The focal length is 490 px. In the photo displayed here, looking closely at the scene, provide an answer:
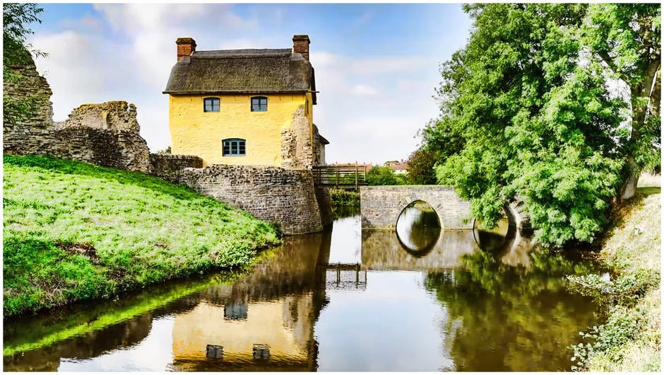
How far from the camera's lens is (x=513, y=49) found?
53.7 feet

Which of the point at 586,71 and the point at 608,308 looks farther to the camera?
the point at 586,71

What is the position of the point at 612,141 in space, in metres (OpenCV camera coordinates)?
(9.22, -1.50, 15.95)

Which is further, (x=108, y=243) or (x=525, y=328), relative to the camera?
(x=108, y=243)

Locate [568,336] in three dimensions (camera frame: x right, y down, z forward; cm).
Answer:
(400, 251, 819)

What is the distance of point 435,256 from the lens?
645 inches

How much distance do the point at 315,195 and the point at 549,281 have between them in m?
12.9

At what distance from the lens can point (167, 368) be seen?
7012 mm

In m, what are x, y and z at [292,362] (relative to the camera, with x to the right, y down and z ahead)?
(-0.59, 2.62, 7.29)

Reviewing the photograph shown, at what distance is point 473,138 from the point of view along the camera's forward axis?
19.3 metres

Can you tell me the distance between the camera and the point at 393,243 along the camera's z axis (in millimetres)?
19406

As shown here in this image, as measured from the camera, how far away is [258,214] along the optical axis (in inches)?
784

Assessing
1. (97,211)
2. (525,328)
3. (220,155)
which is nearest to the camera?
(525,328)

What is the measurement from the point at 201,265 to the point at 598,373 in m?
9.40

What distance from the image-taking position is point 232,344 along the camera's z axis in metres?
7.98

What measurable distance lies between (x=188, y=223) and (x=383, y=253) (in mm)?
6673

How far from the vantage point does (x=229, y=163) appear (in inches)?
960

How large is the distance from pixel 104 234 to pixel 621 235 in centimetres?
1505

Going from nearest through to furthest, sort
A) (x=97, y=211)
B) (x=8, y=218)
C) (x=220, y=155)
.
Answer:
(x=8, y=218)
(x=97, y=211)
(x=220, y=155)

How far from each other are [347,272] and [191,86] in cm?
1485

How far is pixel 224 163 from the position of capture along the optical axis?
24594mm

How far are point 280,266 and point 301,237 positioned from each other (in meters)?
6.43
